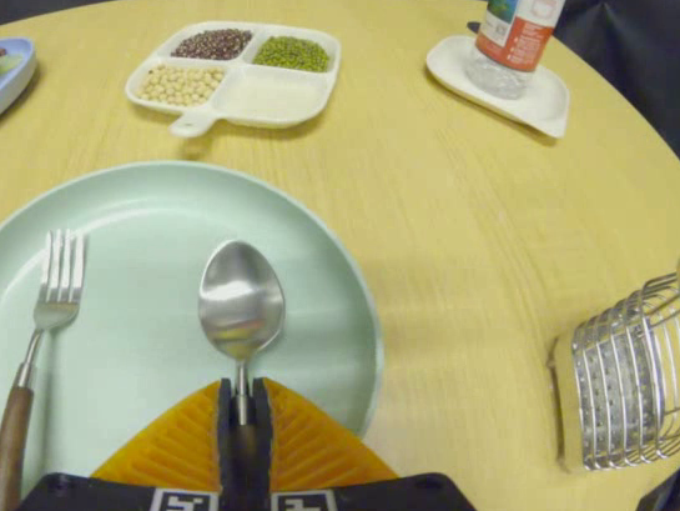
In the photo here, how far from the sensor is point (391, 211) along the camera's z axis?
0.776ft

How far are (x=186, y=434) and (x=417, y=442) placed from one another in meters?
0.11

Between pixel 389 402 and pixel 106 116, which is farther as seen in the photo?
pixel 106 116

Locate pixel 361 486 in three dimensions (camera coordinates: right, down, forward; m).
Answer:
(0.008, 0.059, 0.075)

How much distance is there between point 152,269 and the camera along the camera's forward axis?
0.19 m

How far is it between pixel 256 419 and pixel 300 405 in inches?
0.66

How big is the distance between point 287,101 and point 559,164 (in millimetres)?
229

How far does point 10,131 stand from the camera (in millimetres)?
227

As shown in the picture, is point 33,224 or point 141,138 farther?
point 141,138

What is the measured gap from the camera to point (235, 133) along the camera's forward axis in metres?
0.26

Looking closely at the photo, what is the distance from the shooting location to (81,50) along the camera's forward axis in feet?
1.00

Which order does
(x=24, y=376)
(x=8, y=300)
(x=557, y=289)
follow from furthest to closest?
(x=557, y=289) → (x=8, y=300) → (x=24, y=376)

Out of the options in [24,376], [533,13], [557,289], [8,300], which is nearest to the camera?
[24,376]

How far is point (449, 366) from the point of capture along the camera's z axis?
18.7 centimetres

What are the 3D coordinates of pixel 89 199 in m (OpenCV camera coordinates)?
(-0.136, -0.033, 0.187)

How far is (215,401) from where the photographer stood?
0.12m

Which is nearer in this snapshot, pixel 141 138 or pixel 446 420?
pixel 446 420

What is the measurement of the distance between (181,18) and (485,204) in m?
0.41

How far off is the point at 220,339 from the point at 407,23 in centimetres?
47.4

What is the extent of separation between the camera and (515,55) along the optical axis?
0.930 feet

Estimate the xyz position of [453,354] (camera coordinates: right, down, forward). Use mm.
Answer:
(58, 57, 191)

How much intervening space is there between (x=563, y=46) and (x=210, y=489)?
0.71m

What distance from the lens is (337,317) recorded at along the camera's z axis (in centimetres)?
18.1
